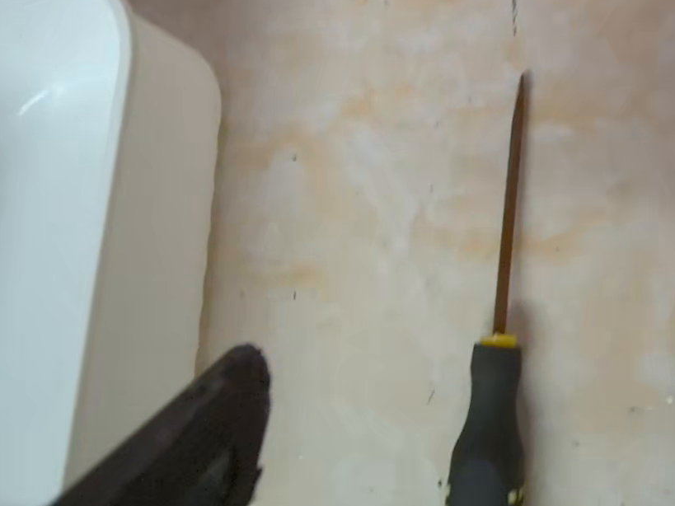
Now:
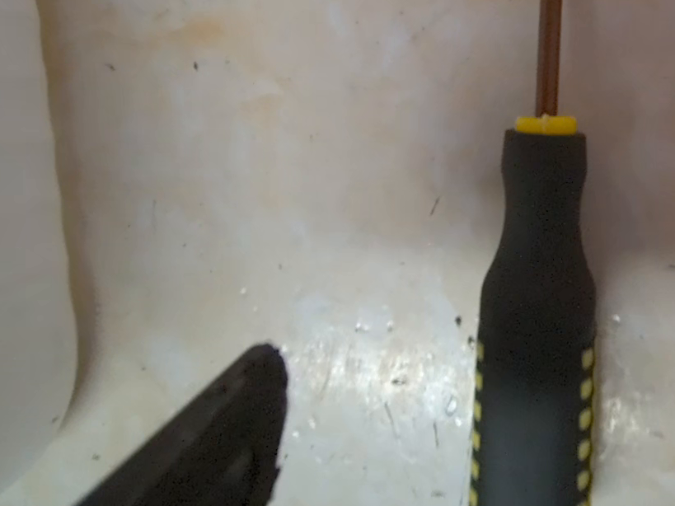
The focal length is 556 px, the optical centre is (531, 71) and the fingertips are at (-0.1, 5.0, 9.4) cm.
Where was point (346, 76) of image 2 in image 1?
[384, 306]
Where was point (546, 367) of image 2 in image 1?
[483, 458]
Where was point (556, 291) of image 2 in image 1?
[495, 420]
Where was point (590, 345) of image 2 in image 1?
[515, 488]
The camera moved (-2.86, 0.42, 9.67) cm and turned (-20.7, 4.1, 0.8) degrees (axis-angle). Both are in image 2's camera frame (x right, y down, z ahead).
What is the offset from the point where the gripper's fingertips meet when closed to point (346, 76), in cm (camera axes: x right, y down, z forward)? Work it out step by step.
In image 1: (384, 306)
Lens distortion: small, but non-square pixels can throw off triangulation
Depth ≈ 13.4 cm
Right of the camera = (x − centre x) × depth / focal length = (346 − 531) × 13.4 / 556 = -4.5 cm
Down from the camera = (y − centre y) × depth / focal length = (76 − 71) × 13.4 / 556 = 0.1 cm
From the fingertips = (right, down, depth) − fingertips = (-4.5, 0.1, 13.4) − (-0.1, 5.0, 9.4) = (-4.4, -4.9, 4.0) cm
Would closing now pinch that exact spot? no
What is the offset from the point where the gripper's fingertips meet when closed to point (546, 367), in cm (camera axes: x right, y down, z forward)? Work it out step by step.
In image 1: (483, 458)
Lens distortion: small, but non-square pixels can throw off triangulation
Depth ≈ 10.1 cm
Right of the camera ≈ 0.3 cm
Down from the camera ≈ 5.1 cm
From the fingertips = (right, down, depth) − fingertips = (0.3, 5.1, 10.1) − (-0.1, 5.0, 9.4) = (0.4, 0.1, 0.7) cm
Would closing now pinch that exact spot? maybe
